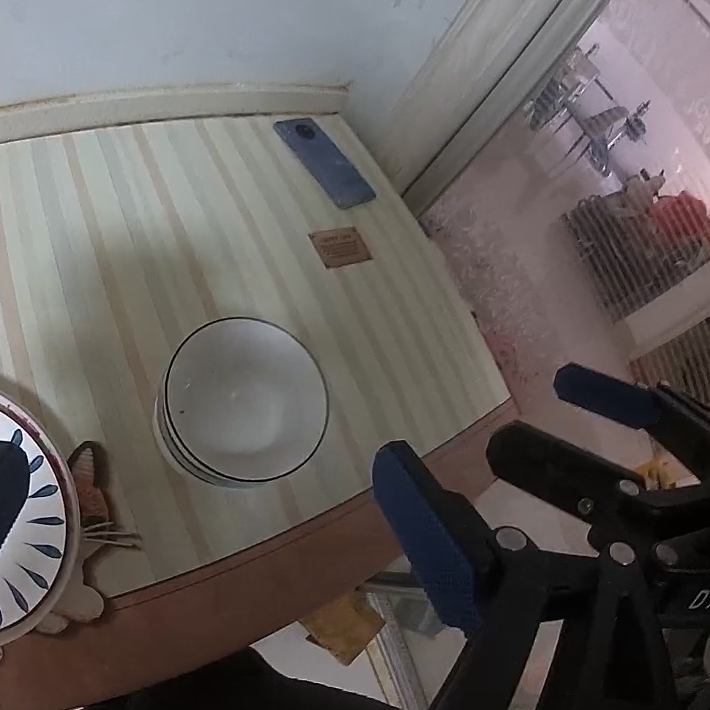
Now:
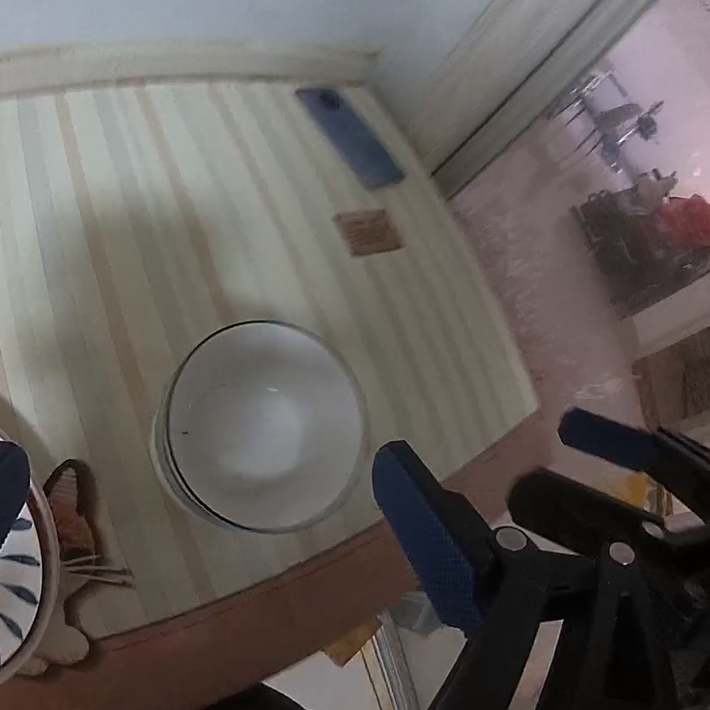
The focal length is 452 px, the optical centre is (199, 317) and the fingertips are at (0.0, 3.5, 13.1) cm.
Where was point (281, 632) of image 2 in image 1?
[275, 594]
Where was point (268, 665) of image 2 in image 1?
[265, 626]
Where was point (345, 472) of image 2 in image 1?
[312, 434]
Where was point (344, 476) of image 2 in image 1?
[311, 437]
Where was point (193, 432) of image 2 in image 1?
[188, 410]
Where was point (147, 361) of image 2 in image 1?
[150, 359]
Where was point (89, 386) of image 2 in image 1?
[102, 379]
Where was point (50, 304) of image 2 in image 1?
[68, 314]
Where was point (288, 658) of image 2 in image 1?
[283, 619]
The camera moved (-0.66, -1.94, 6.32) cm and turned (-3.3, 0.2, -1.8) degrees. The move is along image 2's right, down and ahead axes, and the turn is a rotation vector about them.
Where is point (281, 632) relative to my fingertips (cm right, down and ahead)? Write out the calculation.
In image 1: (275, 594)
Lens distortion: too large to triangulate
Depth ≈ 26.0 cm
Right of the camera ≈ 5.8 cm
Down from the camera ≈ 22.4 cm
From the fingertips = (right, down, depth) - fingertips = (5.8, 22.4, 26.0) - (0.0, 3.5, 13.1) = (5.8, 18.9, 12.9) cm
Between the fingers? no
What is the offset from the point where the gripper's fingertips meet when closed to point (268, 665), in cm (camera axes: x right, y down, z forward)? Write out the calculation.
In image 1: (265, 626)
Lens distortion: too large to triangulate
Depth ≈ 24.7 cm
Right of the camera ≈ 4.9 cm
Down from the camera ≈ 24.6 cm
From the fingertips = (right, down, depth) - fingertips = (4.9, 24.6, 24.7) - (0.0, 3.5, 13.1) = (4.9, 21.1, 11.6) cm
Between the fingers? no
